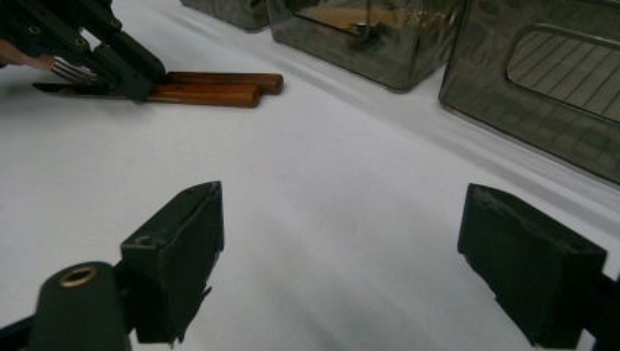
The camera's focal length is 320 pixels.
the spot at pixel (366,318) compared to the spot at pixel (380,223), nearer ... spot at pixel (366,318)
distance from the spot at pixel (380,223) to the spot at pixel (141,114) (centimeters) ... 19
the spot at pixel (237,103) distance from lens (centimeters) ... 23
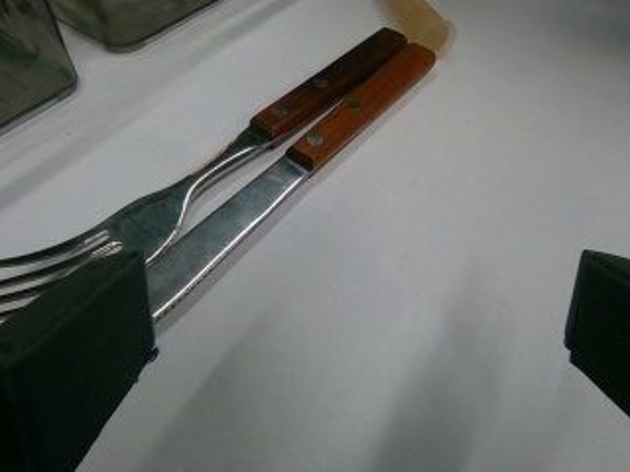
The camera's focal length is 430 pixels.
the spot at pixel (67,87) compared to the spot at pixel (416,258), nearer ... spot at pixel (416,258)
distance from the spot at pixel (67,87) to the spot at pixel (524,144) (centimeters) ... 19
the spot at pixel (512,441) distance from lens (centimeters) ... 11
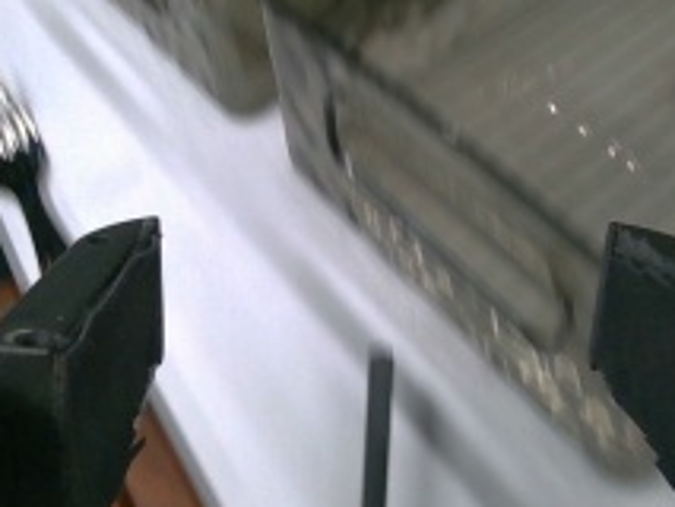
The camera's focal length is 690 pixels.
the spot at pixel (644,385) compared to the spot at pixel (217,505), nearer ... spot at pixel (644,385)
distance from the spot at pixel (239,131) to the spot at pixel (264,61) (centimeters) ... 3
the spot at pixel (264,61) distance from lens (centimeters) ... 24
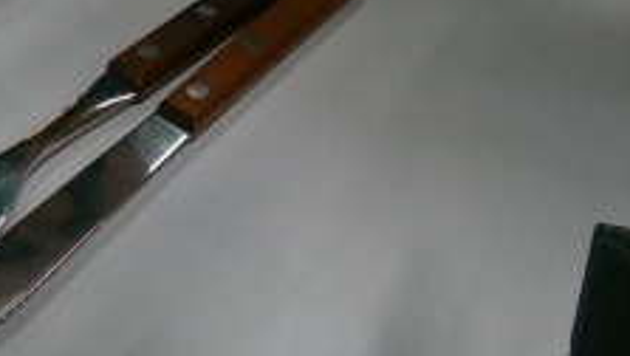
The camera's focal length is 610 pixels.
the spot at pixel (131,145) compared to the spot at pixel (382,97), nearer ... spot at pixel (131,145)
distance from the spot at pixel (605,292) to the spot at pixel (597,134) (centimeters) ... 13
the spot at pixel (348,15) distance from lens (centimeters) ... 22
